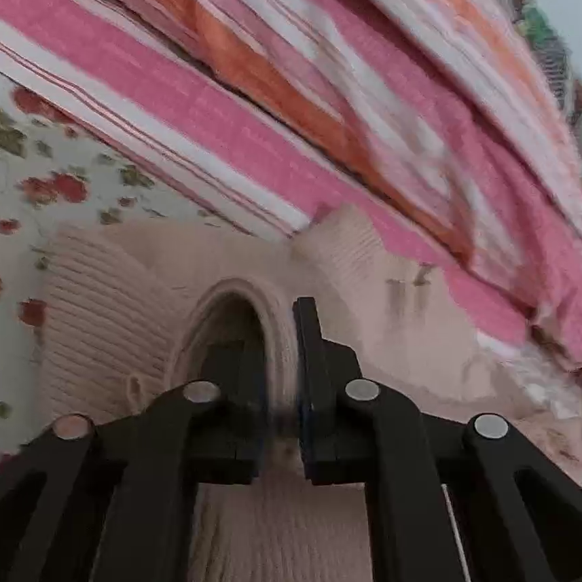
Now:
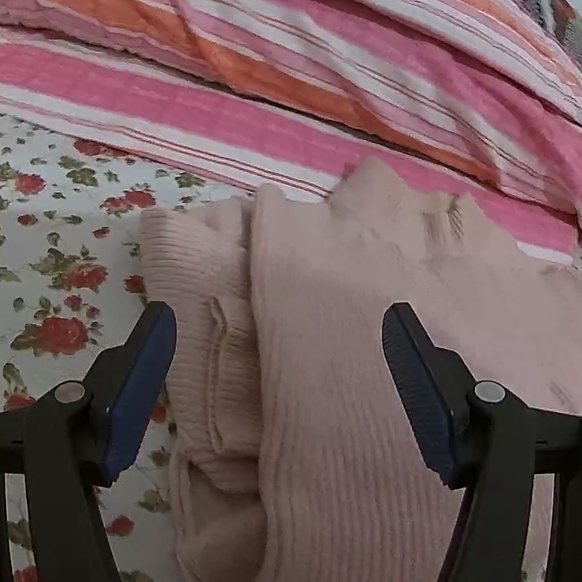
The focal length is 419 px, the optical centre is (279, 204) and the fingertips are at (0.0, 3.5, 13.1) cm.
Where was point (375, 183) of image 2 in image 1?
[347, 232]
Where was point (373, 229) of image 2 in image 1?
[333, 287]
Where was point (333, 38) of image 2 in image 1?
[353, 56]
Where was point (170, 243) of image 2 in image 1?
[89, 262]
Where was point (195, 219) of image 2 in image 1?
[128, 235]
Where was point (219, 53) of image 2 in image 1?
[216, 31]
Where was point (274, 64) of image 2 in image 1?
[274, 62]
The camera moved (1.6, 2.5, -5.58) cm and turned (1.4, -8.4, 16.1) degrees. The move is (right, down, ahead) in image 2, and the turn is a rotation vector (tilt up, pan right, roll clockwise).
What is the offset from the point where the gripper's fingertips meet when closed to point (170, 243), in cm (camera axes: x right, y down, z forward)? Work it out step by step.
Match in image 1: (89, 262)
Lens distortion: too large to triangulate
Depth by eye ~ 18.9 cm
Right of the camera ~ -5.1 cm
Down from the camera ~ 1.8 cm
Offset = (right, down, depth) - fingertips = (-5.1, 1.8, 18.9) - (0.0, 3.5, 13.1) = (-5.1, -1.7, 5.8) cm
If I closed now, would that point be between the fingertips? no
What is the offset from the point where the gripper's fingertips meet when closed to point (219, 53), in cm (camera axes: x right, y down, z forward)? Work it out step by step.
Match in image 1: (216, 31)
Lens distortion: too large to triangulate
Depth by eye ~ 33.1 cm
Right of the camera ~ -5.0 cm
Down from the camera ~ -12.6 cm
Offset = (right, down, depth) - fingertips = (-5.0, -12.6, 33.1) - (0.0, 3.5, 13.1) = (-5.0, -16.1, 20.0) cm
If I closed now, would that point be between the fingertips? no
